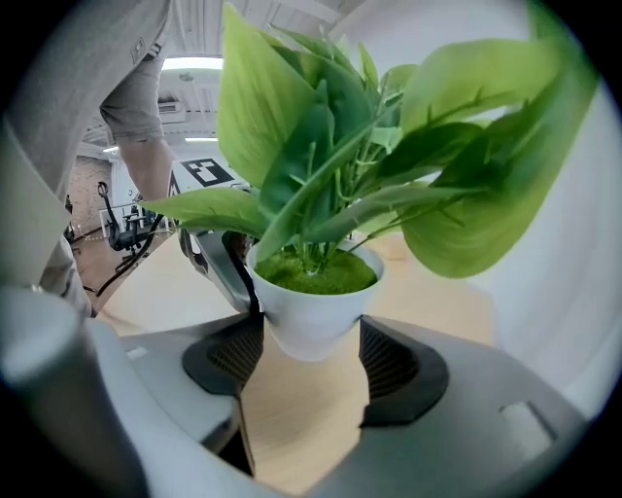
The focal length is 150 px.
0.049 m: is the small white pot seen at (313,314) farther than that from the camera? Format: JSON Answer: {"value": true}
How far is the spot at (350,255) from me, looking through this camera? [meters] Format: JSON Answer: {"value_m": 0.10}
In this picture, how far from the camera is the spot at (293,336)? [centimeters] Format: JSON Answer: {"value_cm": 8}
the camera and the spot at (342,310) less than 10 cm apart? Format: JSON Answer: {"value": true}
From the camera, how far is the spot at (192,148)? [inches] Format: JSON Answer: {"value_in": 118}
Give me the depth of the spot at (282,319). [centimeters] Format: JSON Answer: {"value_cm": 8}
